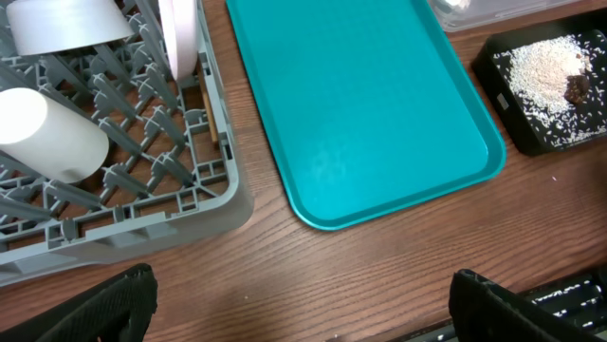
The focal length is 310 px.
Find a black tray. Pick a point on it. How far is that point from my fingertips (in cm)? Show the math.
Where the fingertips would meet: at (301, 281), depth ≈ 9.5 cm
Black tray: at (536, 138), depth ≈ 39.4 cm
Forward = object depth − fingertip depth = 39.4 − 9.5 = 29.9 cm
Right of the fingertips ≈ 30.0 cm
Down from the fingertips ≈ -7.7 cm
Distance = √(forward² + right² + down²) = √(29.9² + 30.0² + (-7.7)²) = 43.0 cm
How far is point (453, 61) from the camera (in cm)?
45.0
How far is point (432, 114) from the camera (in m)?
0.43
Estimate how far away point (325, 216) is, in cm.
37.6
